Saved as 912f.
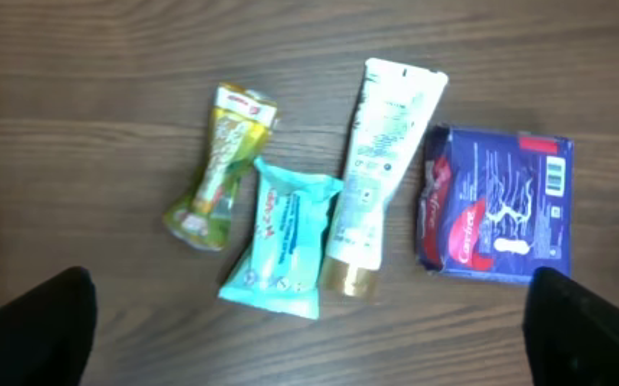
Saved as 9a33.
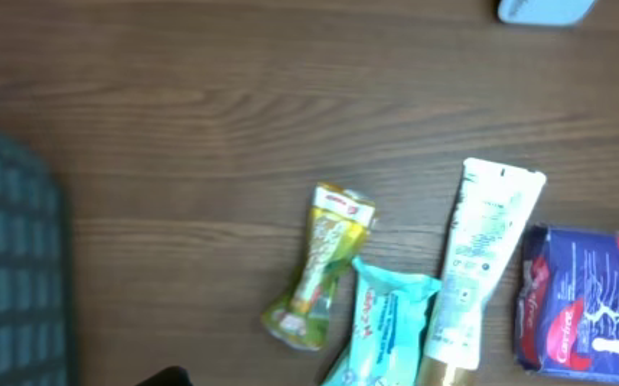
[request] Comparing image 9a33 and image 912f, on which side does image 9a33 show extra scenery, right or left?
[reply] left
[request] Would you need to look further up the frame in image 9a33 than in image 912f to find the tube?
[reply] no
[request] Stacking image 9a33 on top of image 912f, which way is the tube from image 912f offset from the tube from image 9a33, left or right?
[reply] left
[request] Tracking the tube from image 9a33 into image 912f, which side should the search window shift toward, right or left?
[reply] left
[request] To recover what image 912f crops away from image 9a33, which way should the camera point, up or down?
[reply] up
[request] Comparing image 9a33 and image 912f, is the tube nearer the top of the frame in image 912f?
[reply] yes
